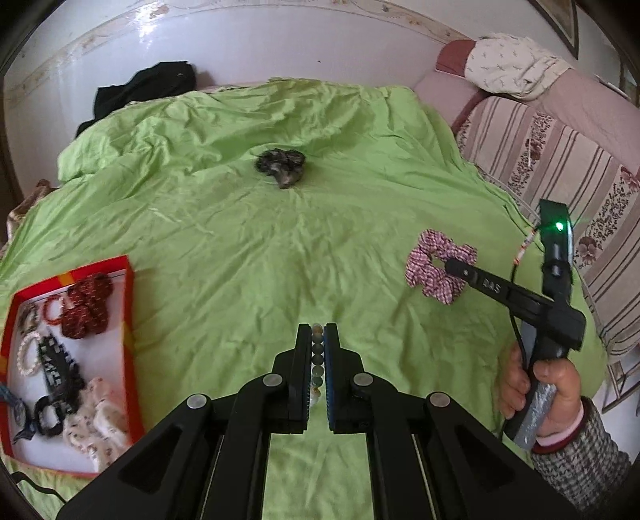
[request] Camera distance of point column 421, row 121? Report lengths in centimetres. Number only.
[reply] 49.9
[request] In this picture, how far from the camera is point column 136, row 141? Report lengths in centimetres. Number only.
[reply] 41.3
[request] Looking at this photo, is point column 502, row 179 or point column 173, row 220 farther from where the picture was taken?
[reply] point column 502, row 179
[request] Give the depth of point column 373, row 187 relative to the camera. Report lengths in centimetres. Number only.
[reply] 47.4
